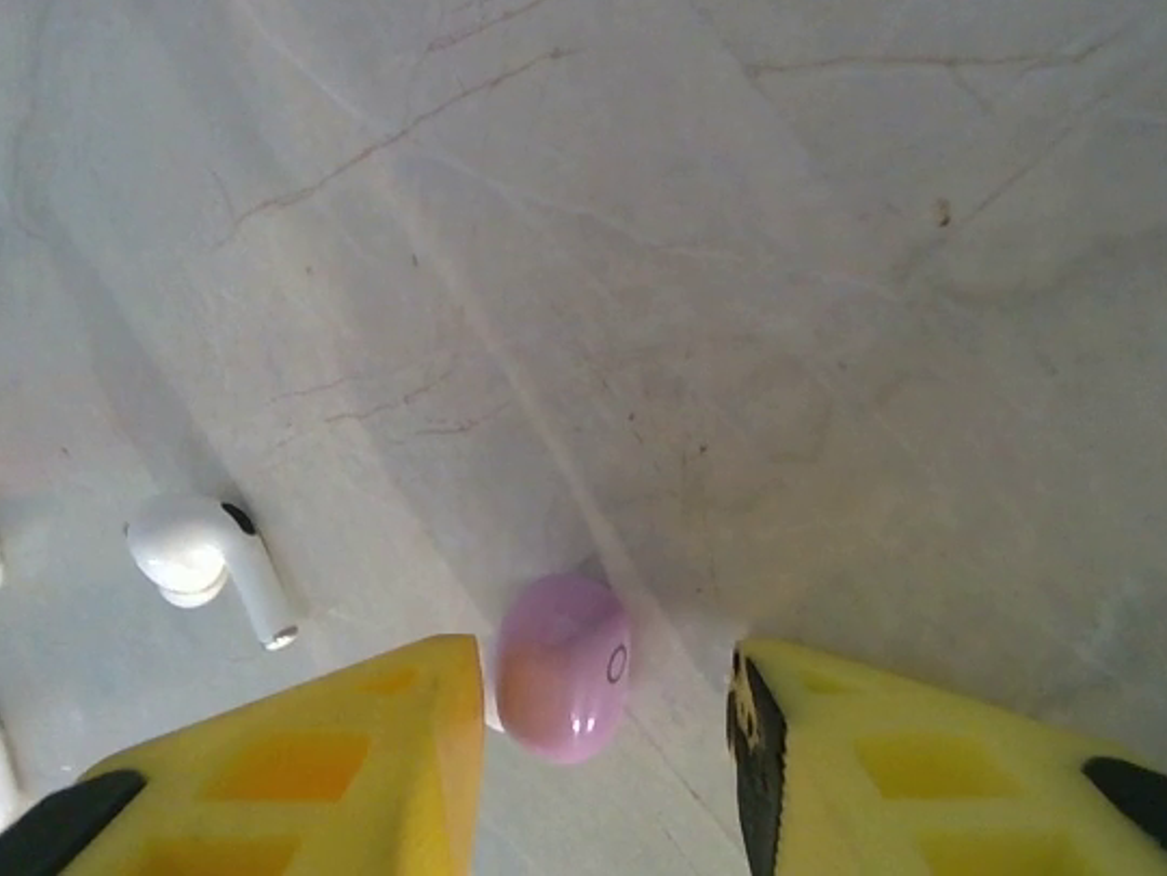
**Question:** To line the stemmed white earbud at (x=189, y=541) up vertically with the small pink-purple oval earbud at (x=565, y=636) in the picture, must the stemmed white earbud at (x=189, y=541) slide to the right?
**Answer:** yes

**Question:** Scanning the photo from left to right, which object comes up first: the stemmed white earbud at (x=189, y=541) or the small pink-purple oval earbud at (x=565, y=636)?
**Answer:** the stemmed white earbud

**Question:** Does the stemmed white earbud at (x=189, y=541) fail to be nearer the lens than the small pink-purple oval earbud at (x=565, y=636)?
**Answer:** yes

